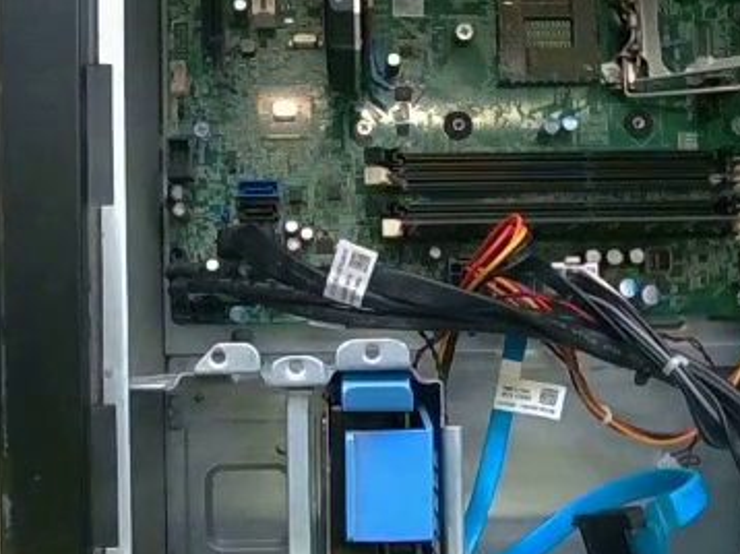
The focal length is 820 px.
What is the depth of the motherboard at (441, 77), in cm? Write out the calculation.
Actual size: about 22.1 cm
Edge pixels: (166, 77), (710, 77)
Size in the image = 710 - 166 = 544 px
Distance from the camera = focal length * actual size / size in the image = 820 * 22.1 / 544 = 33.3 cm
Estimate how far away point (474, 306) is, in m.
0.264
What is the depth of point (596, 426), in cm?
35.1
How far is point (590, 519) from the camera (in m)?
0.170
